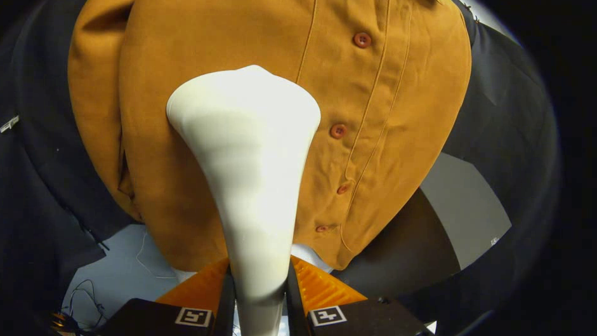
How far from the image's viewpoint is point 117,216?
2.669 feet

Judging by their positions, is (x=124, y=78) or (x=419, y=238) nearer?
(x=124, y=78)

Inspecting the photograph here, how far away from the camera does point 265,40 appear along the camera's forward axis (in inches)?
4.66

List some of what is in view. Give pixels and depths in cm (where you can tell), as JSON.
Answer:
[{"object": "pale floor", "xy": [124, 264], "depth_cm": 74.6}, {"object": "white garment steamer", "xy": [247, 175], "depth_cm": 11.4}, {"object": "grey panel", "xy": [469, 208]}, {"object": "brown button-up shirt", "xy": [244, 16], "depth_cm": 10.0}]

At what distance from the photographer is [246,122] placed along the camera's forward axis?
119 millimetres

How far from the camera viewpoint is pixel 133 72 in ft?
0.30

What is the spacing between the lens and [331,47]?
0.13 metres

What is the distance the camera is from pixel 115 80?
3.66 inches

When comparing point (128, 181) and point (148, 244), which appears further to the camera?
point (148, 244)

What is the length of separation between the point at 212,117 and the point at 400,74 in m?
0.17

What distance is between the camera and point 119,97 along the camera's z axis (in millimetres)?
101

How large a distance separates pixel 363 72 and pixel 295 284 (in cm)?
18.1

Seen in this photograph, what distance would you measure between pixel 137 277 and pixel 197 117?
4.162 ft

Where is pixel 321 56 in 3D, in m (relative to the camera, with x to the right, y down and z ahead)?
(0.022, -0.097, 0.137)

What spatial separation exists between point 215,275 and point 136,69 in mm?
163

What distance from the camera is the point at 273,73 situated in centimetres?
13.8

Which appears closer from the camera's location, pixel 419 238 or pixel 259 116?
pixel 259 116

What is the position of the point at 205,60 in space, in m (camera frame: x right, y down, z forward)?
(-0.058, -0.084, 0.111)
